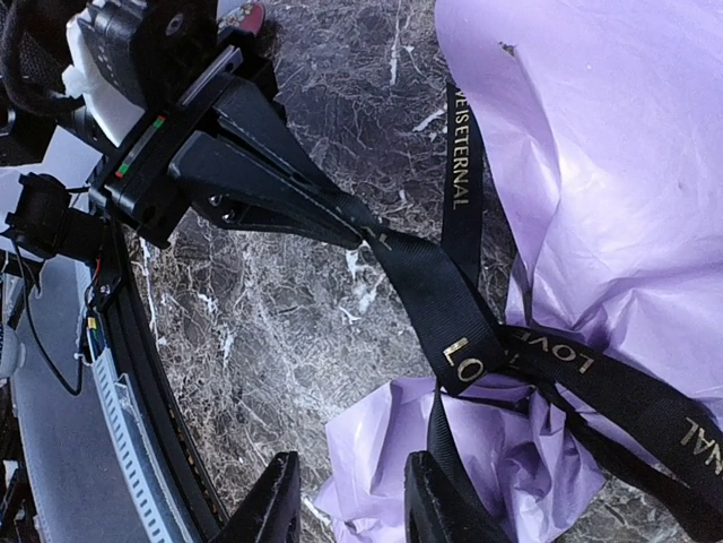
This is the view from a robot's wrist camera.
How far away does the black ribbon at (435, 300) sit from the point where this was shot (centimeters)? 13.8 centimeters.
